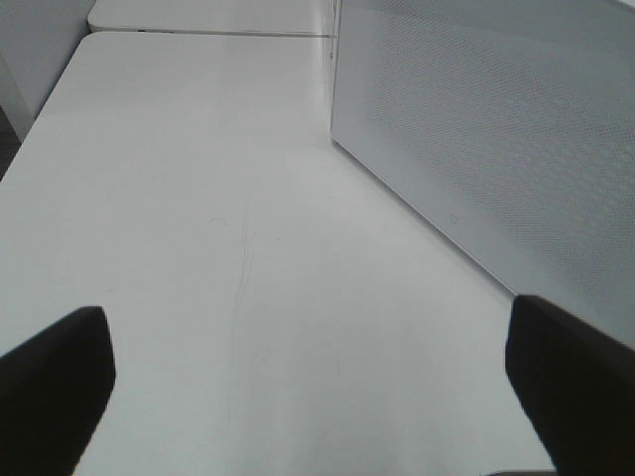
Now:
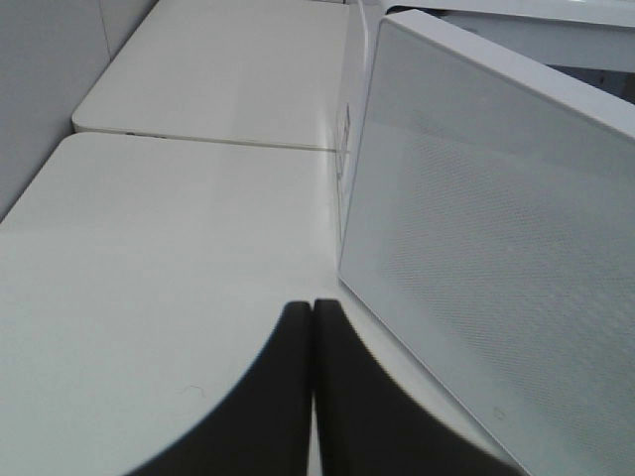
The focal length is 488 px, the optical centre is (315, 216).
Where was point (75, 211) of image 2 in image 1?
[104, 97]
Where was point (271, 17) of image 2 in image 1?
out of view
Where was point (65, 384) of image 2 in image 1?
[118, 220]
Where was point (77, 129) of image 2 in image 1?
[93, 29]
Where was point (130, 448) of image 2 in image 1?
[173, 259]
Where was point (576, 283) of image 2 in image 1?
[500, 94]
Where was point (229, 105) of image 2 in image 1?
[229, 0]
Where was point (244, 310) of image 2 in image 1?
[254, 167]
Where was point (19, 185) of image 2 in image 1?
[52, 78]
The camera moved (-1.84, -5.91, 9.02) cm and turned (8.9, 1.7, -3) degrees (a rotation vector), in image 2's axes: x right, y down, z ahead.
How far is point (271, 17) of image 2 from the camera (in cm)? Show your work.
Match in image 1: out of view, so can't triangulate
Depth by eye ~ 101.0 cm
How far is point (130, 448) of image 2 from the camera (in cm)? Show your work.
Match in image 1: (173, 259)
Lens distortion: small
With the camera's turn undone = (173, 259) rotated by (-8.9, -1.7, 3) degrees = (149, 330)
Disparity in y = 330 - 448 = -118 px
Pixels from centre = 330 - 216 = 114 px
Depth = (focal length * move down - pixels from centre * move ahead) / disparity = (488 * (-5.91) - 114 * 9.02) / (-118) = (-2884.08 - 1028.28) / (-118) = -3912.36 / (-118) = 33.2 cm
